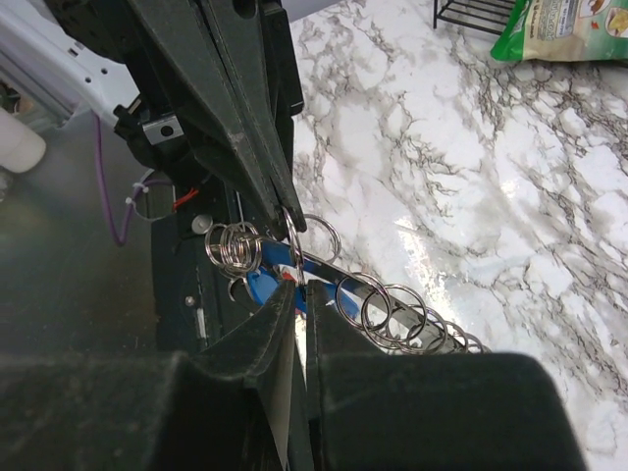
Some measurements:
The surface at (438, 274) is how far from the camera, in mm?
About 395 millimeters.
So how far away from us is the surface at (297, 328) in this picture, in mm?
About 407 millimeters.
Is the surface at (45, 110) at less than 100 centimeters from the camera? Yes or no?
Yes.
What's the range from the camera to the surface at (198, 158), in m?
About 0.182 meters.
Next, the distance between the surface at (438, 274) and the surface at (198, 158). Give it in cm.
About 28.9 centimeters.
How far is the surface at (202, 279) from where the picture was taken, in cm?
About 46.6 centimeters.
